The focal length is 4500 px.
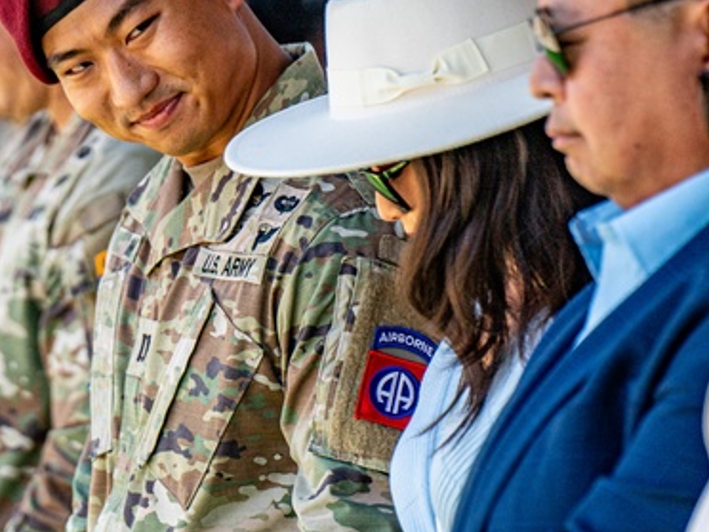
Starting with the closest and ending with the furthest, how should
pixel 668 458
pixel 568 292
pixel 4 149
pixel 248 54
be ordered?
pixel 668 458 < pixel 568 292 < pixel 248 54 < pixel 4 149

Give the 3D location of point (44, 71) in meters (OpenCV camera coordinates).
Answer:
(-0.41, -0.26, 5.97)

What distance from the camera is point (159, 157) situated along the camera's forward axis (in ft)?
22.2

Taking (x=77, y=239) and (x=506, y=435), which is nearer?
(x=506, y=435)

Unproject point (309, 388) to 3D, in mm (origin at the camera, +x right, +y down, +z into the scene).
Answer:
(-53, 145, 5368)

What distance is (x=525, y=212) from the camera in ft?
16.3

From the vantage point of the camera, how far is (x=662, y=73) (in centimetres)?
439

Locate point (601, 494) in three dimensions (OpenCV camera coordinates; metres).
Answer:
(0.22, 0.20, 4.01)

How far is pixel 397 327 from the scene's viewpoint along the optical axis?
17.5 ft

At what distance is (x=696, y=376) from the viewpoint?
3.98 meters

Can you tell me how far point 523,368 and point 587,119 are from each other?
1.46 ft

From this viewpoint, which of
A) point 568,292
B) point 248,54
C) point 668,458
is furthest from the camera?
point 248,54

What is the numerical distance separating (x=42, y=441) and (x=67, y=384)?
0.23m

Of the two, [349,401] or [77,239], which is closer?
[349,401]

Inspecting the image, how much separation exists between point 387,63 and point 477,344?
1.36 feet

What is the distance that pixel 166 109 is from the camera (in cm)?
581

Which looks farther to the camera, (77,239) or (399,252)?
(77,239)

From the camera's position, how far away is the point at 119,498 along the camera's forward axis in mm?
5764

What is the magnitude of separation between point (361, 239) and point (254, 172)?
0.33m

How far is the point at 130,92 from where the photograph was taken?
19.0ft

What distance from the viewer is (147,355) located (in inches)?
225

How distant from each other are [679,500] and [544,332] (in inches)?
33.8

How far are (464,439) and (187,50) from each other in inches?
41.5
